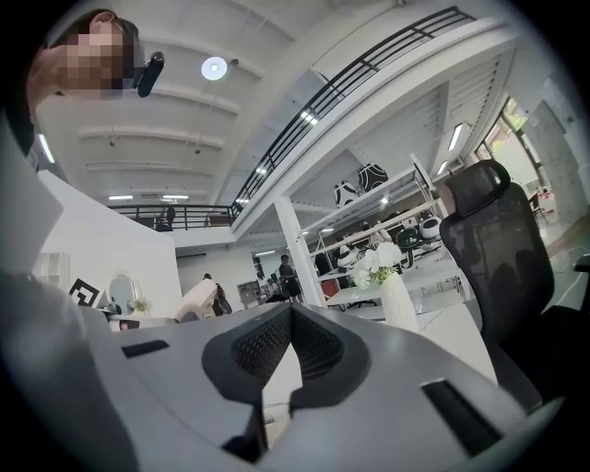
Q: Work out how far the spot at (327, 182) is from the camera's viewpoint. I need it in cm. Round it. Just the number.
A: 312
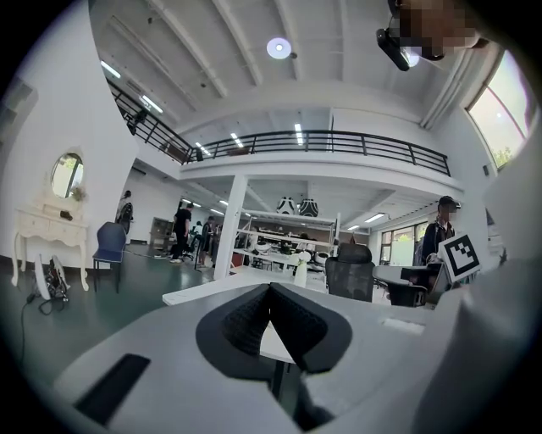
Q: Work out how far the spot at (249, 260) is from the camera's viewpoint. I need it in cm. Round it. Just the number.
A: 346
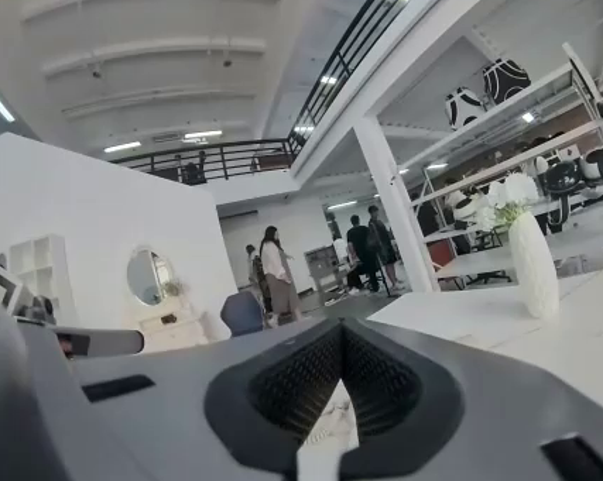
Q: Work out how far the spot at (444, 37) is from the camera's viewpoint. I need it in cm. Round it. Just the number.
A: 102
